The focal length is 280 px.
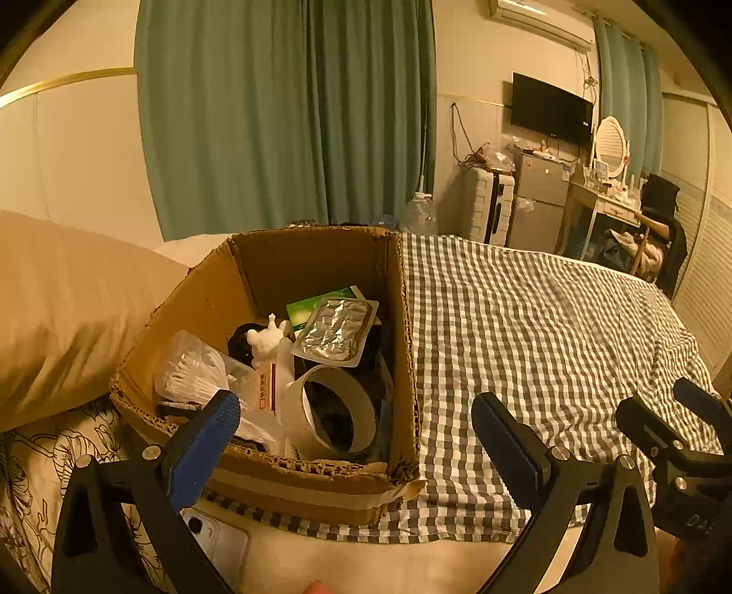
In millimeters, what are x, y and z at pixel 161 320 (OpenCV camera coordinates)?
(-170, 8, 206)

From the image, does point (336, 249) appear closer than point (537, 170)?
Yes

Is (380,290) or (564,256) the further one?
(564,256)

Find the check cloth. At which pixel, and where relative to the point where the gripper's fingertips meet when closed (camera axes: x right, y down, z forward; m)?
[526, 320], offset (0.276, -0.022, 0.263)

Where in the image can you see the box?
(274,365)

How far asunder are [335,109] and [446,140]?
2.667 feet

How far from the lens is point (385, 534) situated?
18.3 centimetres

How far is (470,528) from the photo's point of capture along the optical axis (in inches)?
7.08

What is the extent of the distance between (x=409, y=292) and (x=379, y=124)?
1.78 m

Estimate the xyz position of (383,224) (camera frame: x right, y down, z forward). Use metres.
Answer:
(0.182, -0.555, 1.723)

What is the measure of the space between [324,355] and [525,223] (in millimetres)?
1781

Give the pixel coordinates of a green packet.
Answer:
(311, 306)

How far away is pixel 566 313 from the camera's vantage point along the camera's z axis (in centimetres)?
39.6

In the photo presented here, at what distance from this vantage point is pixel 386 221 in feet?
5.85

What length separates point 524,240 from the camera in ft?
5.13

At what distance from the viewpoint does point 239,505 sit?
0.20 metres

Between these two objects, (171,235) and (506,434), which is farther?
(171,235)

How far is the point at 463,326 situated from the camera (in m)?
0.39

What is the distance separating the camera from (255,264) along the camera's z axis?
0.33 meters

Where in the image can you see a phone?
(215,539)

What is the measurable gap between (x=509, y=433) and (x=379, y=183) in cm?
212.2
